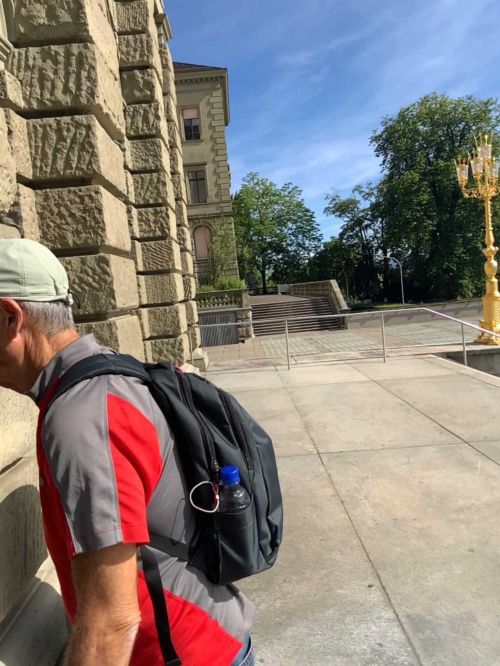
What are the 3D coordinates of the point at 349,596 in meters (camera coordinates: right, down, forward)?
(0.51, 1.37, 2.80)

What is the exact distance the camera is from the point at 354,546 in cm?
329

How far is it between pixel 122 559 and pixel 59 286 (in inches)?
18.4

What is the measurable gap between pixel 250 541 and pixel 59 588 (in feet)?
1.06

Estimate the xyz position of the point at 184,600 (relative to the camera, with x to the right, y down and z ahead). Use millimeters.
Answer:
(-107, 461, 927)

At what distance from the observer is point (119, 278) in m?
4.28

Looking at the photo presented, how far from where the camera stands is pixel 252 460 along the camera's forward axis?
38.9 inches

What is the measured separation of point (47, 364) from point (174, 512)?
347 millimetres

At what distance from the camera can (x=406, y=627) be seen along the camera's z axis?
8.28 feet

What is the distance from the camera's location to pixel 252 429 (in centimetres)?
102

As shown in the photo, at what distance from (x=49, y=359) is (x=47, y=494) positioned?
23 cm

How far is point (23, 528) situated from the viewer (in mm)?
2092

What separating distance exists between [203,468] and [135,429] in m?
0.16

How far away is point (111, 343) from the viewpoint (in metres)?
4.19

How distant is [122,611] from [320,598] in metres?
2.27

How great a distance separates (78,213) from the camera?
4.20 metres

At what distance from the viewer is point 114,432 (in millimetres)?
856

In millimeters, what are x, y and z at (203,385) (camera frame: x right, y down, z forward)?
(-81, 105, 980)
